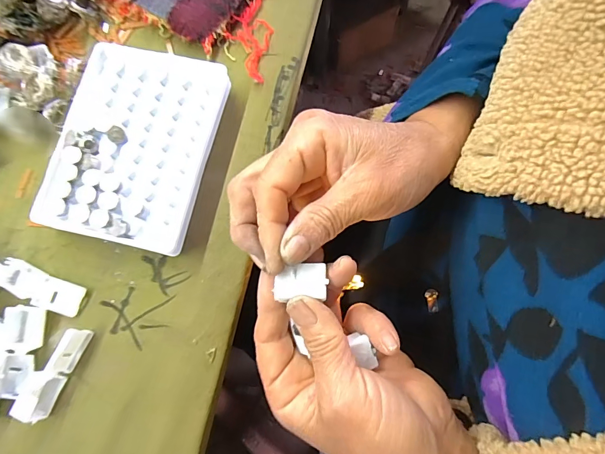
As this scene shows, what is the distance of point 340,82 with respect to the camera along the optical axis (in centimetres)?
110.9

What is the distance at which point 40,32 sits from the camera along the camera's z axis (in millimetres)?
281

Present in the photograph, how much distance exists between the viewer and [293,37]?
28.2cm

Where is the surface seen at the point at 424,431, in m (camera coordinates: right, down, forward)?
(0.058, 0.097, 0.179)

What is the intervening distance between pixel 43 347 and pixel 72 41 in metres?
0.222

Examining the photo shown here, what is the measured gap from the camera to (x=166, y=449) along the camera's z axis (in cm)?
22.7

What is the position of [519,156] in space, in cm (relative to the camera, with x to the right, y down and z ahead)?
(9.9, -3.2, 17.3)

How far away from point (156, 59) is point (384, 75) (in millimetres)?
973

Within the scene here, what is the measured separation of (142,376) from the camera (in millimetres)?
235

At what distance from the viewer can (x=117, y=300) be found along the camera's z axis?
0.806 ft

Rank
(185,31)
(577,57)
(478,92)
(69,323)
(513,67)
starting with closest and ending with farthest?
(577,57) < (513,67) < (478,92) < (69,323) < (185,31)

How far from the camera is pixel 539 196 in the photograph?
166 mm

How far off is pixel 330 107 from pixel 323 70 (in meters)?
0.120

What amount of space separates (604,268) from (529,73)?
94 millimetres

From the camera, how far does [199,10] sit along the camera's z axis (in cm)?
27.0

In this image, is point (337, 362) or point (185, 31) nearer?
point (337, 362)

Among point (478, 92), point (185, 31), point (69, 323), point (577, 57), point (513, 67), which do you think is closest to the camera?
point (577, 57)

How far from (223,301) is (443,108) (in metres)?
0.179

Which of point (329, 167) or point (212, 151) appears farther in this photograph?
point (212, 151)

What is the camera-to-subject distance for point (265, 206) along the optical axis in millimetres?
187

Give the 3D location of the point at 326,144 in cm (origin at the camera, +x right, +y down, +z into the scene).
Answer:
(1.2, -4.2, 19.2)

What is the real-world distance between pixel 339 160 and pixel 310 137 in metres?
0.019
